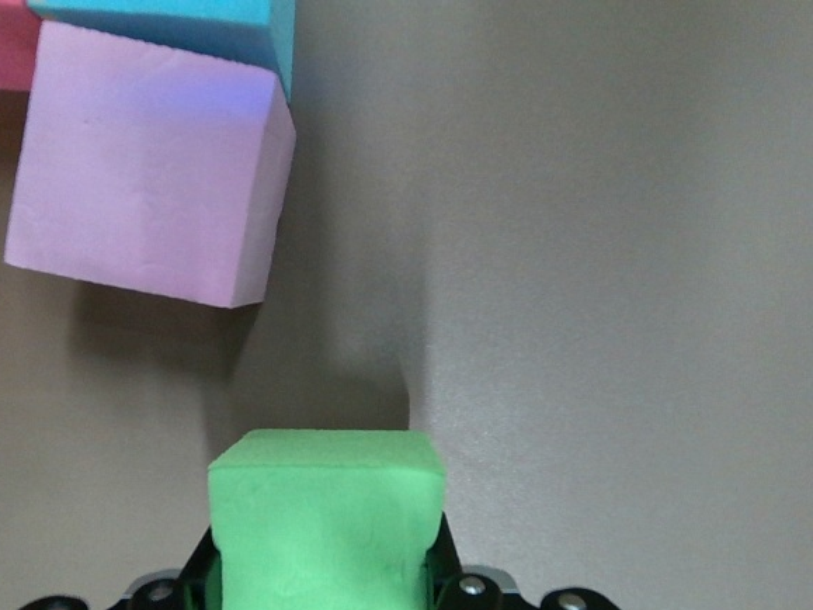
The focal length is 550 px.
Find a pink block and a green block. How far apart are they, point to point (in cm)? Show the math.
Pink block: at (156, 155), depth ≈ 13.6 cm
Green block: at (327, 516), depth ≈ 13.1 cm
Offset across the image ≈ 9.9 cm
Depth offset = 13.6 - 13.1 = 0.5 cm
Total distance = √(offset across the image² + depth offset²) = √(9.9² + 0.5²) = 9.9 cm
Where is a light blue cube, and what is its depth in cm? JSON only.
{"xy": [246, 31], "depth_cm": 14.0}
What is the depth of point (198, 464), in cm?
20.2
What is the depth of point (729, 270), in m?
0.21
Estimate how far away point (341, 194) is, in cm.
19.8
